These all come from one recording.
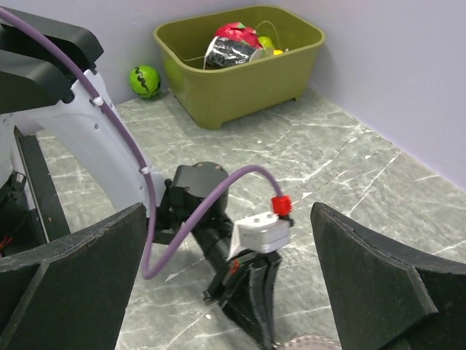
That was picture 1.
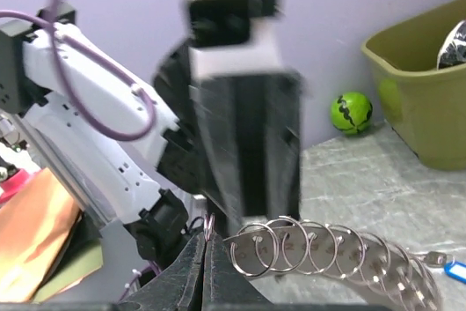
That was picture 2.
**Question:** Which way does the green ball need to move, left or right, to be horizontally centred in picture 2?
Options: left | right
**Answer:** left

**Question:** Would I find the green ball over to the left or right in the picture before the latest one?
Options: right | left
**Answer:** left

